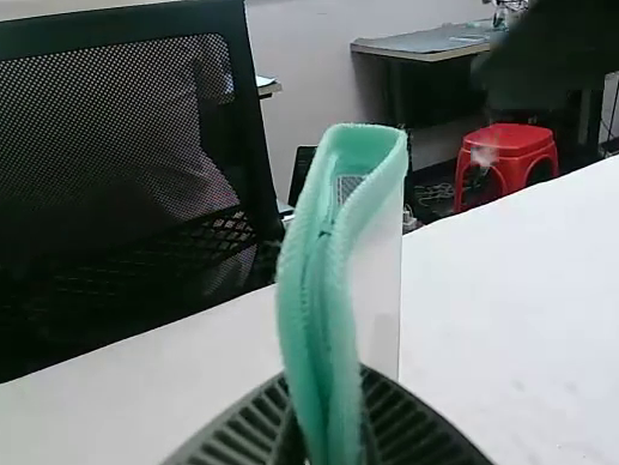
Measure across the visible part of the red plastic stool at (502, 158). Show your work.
Real size ≈ 35.7 cm
Opposite edges: (455, 176), (553, 140)
Size in pixels = √((553 - 455)² + (176 - 140)²) = 104 px
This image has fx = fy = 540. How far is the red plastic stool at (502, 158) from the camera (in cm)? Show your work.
Depth = focal length × real size / size in pixels = 540 × 35.7 / 104 = 185.4 cm
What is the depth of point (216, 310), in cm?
49.4
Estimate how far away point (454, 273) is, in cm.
49.4
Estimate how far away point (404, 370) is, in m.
0.388
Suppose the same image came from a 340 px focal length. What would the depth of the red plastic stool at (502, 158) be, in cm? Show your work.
Depth = focal length × real size / size in pixels = 340 × 35.7 / 104 = 116.7 cm
